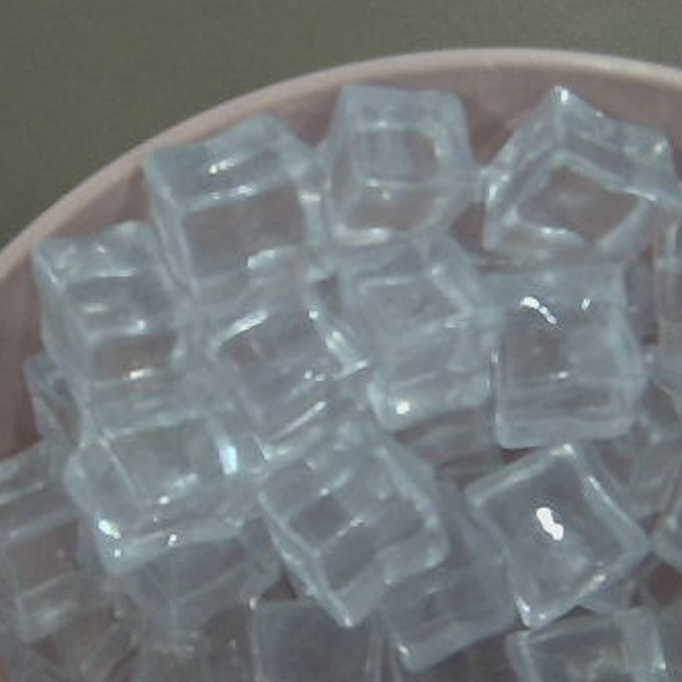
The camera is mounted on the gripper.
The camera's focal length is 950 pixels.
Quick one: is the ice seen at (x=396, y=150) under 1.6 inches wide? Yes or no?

yes

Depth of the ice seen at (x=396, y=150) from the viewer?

6.0 inches

